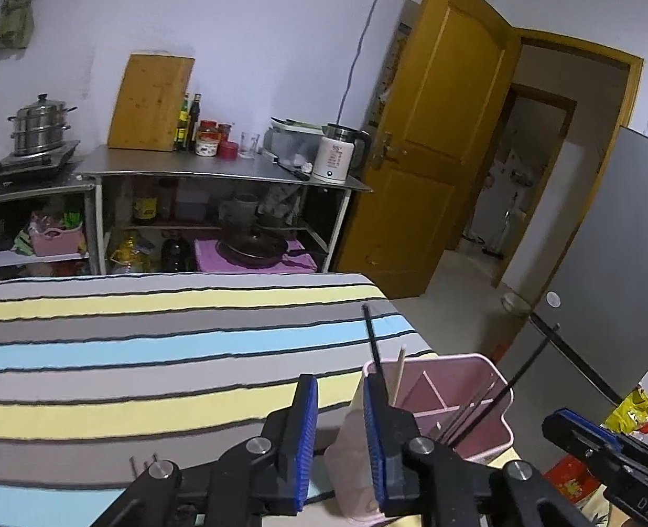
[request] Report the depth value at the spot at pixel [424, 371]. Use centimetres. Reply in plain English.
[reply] Along the camera's viewing axis, the spot at pixel [424, 371] is 27.9 centimetres out.
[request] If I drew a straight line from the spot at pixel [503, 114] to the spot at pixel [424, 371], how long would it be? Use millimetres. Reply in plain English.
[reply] Taking depth into account, the spot at pixel [503, 114] and the spot at pixel [424, 371] are 3555 millimetres apart.
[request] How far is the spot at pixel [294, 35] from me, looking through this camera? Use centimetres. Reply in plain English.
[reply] The camera is separated from the spot at pixel [294, 35] by 129.1 centimetres.
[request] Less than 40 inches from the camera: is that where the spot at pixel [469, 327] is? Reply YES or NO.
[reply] NO.
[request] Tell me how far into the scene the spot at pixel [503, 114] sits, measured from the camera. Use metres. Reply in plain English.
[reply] In camera coordinates, the spot at pixel [503, 114] has a depth of 2.801 metres.
